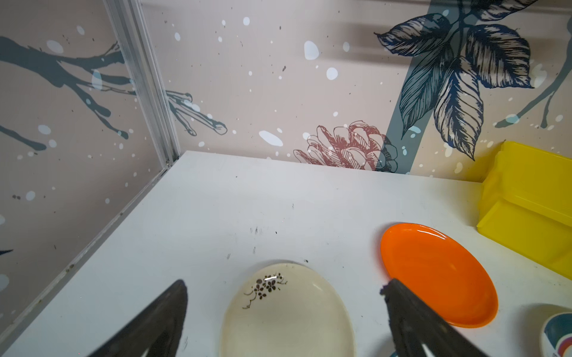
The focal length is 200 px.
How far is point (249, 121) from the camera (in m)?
0.492
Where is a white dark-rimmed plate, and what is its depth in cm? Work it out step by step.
Position in the image: (296, 322)
Edge pixels: (227, 310), (346, 310)
Apparent span = 346 - 227 = 119 px
Physical span ≈ 14.8 cm
Distance = focal length × physical span / apparent span = 200 × 14.8 / 119 = 24.9 cm
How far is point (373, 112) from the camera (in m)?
0.458
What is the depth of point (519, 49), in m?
0.371
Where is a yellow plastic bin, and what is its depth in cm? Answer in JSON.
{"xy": [521, 201], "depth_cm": 30.8}
